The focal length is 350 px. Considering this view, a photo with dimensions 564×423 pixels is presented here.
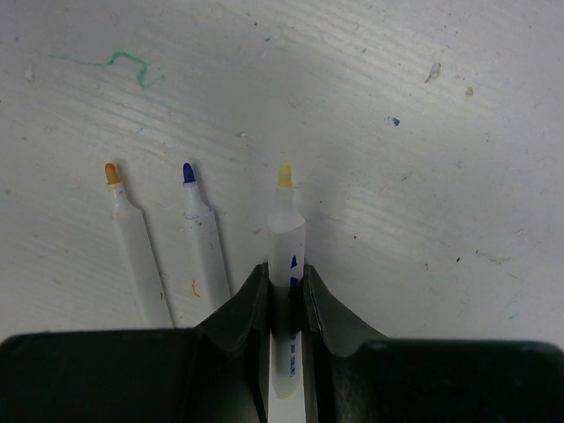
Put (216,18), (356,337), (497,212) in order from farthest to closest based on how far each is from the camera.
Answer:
(497,212), (216,18), (356,337)

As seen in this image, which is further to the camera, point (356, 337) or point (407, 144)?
point (407, 144)

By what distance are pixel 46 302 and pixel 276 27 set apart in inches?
6.22

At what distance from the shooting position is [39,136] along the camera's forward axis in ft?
0.433

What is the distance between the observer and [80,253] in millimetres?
151

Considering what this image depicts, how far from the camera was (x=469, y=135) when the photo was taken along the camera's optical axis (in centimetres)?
12.8

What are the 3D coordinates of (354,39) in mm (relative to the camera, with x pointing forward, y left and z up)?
(117, -22, 61)

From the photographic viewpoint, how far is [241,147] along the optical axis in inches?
5.19

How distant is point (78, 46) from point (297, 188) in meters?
0.093

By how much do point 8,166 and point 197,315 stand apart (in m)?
0.099

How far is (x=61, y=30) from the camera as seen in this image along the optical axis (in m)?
0.118

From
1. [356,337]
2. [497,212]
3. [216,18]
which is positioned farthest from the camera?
[497,212]

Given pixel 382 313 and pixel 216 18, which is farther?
pixel 382 313

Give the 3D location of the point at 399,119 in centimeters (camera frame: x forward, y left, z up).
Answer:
(12.7, -4.0, 3.6)

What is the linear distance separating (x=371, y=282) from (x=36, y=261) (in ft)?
0.489

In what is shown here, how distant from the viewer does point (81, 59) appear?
12.2 cm

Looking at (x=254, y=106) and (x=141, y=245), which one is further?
(x=141, y=245)

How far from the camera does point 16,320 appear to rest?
165 mm

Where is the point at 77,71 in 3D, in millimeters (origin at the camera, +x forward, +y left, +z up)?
(123, 76, 52)

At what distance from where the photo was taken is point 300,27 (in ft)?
0.382

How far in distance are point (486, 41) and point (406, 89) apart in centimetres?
3.0

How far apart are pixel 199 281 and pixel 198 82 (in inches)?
3.26

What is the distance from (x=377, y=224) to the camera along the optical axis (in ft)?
0.466
